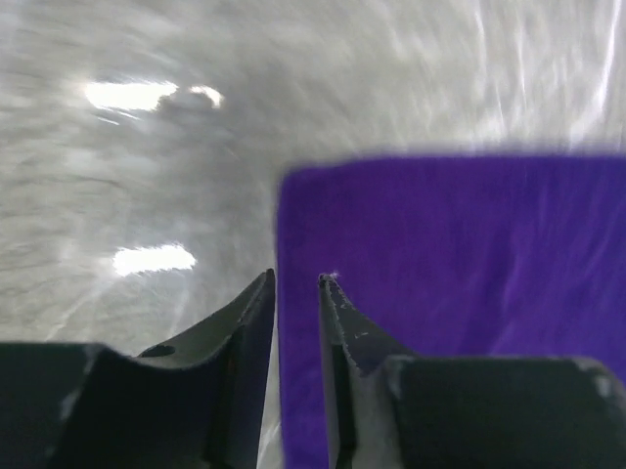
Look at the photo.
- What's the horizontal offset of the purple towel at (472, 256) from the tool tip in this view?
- 13.9 cm to the right
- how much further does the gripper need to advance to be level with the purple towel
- Approx. 11.1 cm
